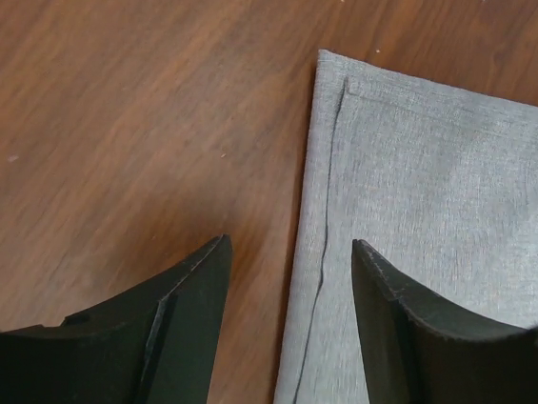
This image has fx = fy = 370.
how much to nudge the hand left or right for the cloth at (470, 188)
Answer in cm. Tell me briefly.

Something like 11.9 cm right.

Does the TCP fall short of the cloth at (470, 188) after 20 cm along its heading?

no

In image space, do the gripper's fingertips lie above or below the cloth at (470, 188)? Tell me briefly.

The gripper's fingertips appear below the cloth at (470, 188) in the image.

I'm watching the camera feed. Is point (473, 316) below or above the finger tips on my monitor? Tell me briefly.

Point (473, 316) appears below the finger tips in the frame.

